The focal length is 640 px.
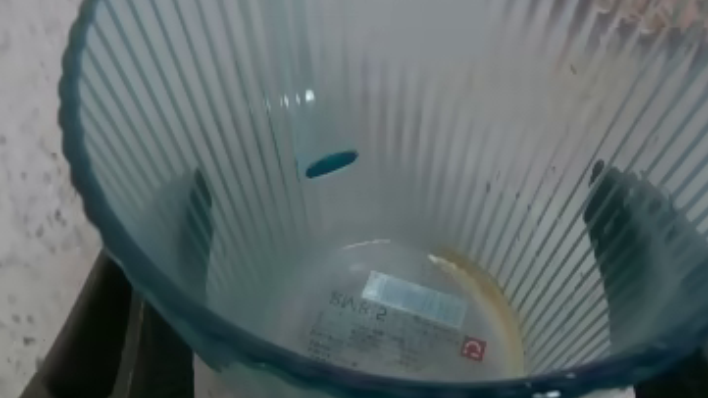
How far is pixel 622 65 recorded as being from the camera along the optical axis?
0.369ft

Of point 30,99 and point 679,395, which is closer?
point 679,395

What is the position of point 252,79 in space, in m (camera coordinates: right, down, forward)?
(-0.020, -0.023, 0.125)

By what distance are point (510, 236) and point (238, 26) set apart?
7.9 centimetres

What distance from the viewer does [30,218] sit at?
0.199 m

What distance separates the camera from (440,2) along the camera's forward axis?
129 mm

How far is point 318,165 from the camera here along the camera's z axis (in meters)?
0.150

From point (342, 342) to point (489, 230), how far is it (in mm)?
47

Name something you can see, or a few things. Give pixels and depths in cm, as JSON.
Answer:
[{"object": "cup", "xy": [440, 165], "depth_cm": 15.4}]

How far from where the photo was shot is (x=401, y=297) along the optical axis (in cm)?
16.8

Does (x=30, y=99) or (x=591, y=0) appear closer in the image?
(x=591, y=0)

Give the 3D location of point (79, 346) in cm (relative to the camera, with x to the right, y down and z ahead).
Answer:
(-3.6, 1.9, 8.2)

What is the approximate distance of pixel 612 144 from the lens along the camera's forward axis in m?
0.117

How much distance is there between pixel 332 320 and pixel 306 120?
0.179ft

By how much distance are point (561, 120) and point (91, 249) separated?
0.143m

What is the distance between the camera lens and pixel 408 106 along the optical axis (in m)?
0.146

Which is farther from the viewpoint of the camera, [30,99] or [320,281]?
[30,99]

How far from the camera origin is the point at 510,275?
0.155m
